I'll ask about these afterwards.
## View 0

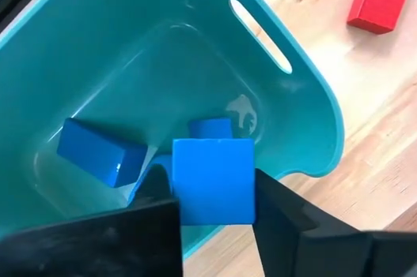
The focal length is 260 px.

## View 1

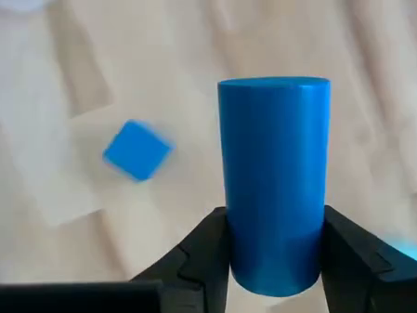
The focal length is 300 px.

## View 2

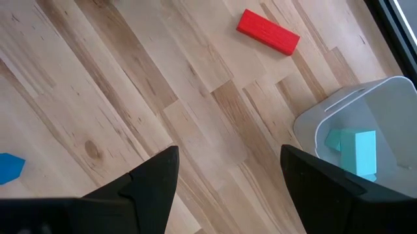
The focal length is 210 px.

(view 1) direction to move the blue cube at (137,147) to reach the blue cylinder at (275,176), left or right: right
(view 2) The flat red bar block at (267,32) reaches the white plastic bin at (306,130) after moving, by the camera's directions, 2 in to the right, 6 in down and 1 in back.
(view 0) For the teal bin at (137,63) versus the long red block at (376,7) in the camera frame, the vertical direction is down.
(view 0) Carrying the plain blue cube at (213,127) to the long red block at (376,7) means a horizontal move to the right in the frame.
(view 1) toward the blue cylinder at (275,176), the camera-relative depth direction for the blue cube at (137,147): closer
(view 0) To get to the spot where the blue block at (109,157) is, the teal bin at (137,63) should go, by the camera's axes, 1 in to the left, 3 in down and 0 in back.
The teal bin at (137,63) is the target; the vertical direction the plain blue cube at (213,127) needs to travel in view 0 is up.
